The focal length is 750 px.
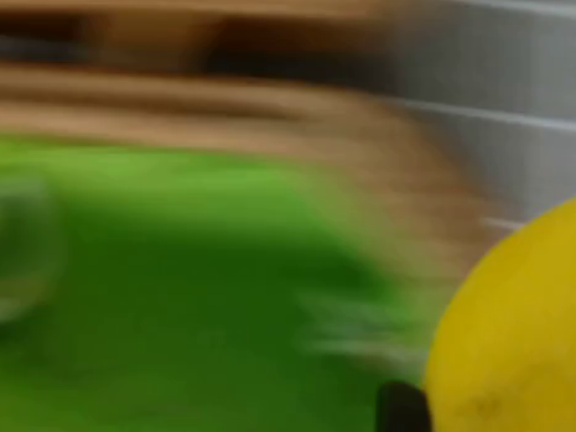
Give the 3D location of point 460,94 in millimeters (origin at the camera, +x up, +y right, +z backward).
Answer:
(45, 64, -278)

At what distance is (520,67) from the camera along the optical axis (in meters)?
0.272

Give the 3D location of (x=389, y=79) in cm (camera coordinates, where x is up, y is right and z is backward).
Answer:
(5.2, 3.8, -28.5)

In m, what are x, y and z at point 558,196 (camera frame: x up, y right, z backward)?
(0.007, 0.098, -0.271)

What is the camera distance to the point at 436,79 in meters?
0.280

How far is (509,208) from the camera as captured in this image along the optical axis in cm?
27.5

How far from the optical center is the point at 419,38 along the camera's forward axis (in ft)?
0.921

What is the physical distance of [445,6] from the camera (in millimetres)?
277

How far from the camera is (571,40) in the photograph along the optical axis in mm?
266

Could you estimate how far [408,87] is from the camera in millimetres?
283

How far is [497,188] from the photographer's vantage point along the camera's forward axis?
276mm

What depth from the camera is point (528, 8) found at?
0.883 feet
